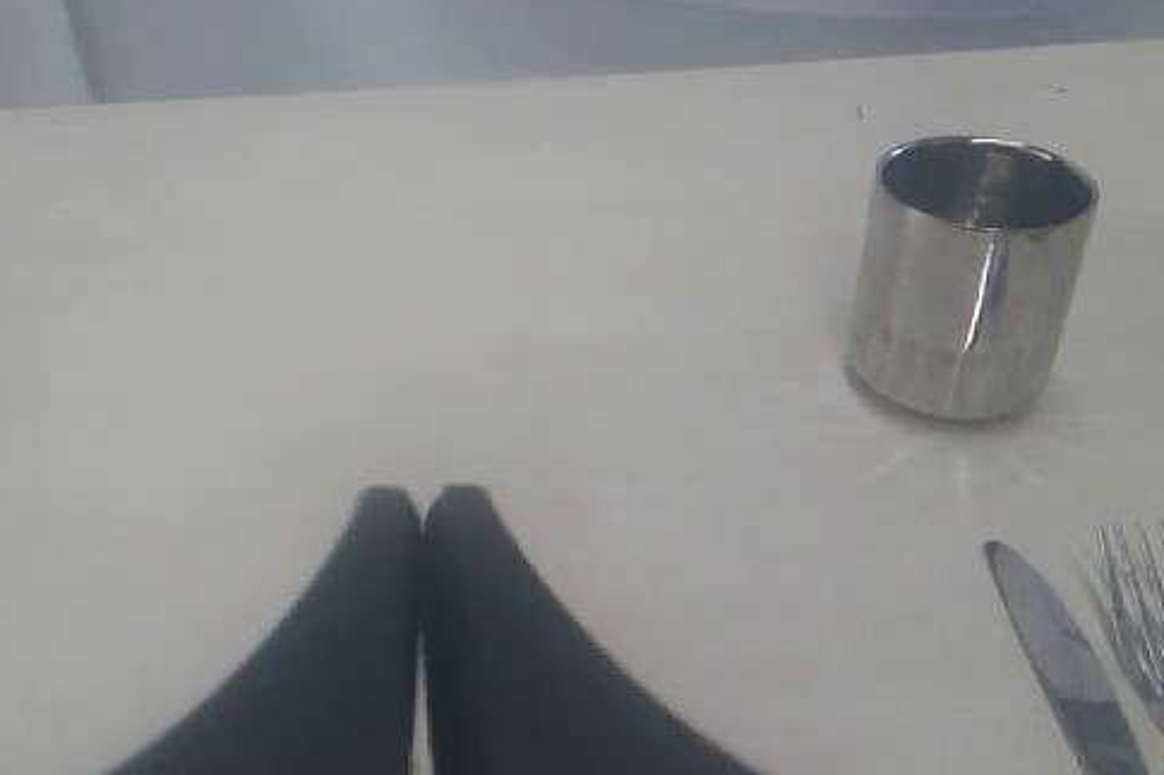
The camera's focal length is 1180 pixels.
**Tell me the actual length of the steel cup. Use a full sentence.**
In real life, the steel cup is about 100 mm long.

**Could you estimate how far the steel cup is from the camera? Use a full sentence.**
Measured from the camera, the steel cup is 376 mm away.

